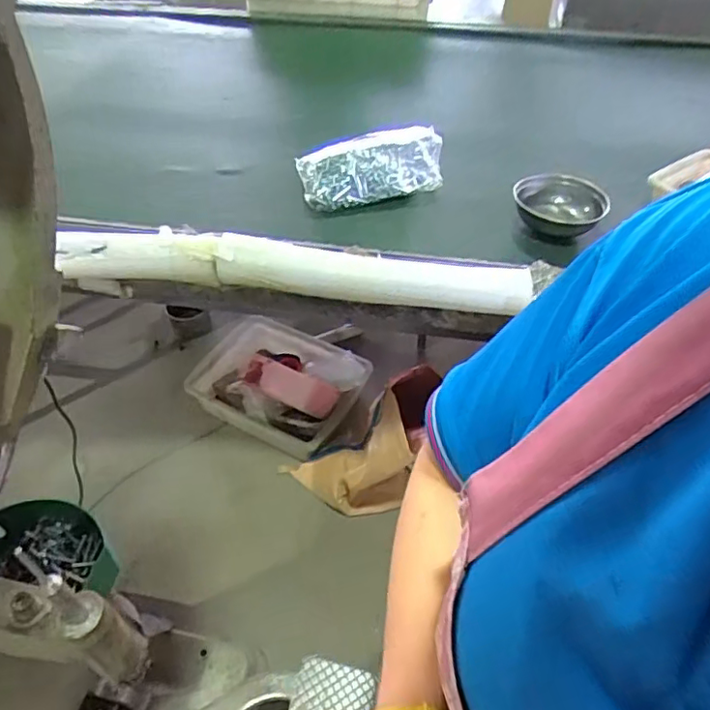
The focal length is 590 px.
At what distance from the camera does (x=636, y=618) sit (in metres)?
0.191

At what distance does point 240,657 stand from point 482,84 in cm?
141.7

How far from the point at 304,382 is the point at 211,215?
72.4 cm

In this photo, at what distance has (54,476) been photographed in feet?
7.025

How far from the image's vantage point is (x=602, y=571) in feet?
0.667

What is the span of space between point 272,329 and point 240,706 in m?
1.247

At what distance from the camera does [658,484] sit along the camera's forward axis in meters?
0.203

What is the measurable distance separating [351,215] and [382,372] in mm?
931

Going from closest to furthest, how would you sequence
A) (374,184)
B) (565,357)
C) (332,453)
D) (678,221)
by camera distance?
(678,221)
(565,357)
(374,184)
(332,453)

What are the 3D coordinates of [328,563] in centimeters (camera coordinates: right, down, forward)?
(-6.8, 53.2, 150.0)

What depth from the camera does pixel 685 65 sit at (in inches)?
53.92

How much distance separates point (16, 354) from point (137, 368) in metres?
1.942

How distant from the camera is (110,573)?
620mm

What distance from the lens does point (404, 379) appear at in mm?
1631

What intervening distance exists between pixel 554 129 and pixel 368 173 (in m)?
0.540

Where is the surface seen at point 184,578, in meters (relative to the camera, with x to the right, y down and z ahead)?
(-0.478, 0.627, 1.644)

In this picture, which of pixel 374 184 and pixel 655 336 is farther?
pixel 374 184

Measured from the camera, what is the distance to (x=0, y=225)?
0.975ft

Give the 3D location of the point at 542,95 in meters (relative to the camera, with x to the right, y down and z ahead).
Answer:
(0.430, -0.596, 1.349)

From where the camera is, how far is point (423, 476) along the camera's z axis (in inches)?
15.90

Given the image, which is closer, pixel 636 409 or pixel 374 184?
pixel 636 409

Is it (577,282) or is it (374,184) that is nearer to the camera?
(577,282)

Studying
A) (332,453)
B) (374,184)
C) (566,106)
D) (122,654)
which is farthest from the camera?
(332,453)
